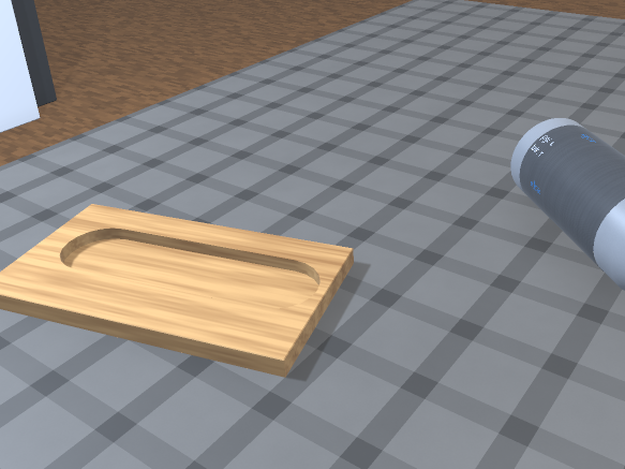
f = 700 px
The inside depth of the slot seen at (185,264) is 1 cm.
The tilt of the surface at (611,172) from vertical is 74°.
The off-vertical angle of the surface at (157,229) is 89°.
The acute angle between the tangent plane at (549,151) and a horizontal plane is 44°.
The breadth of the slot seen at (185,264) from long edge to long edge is 5 cm.
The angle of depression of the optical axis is 31°.
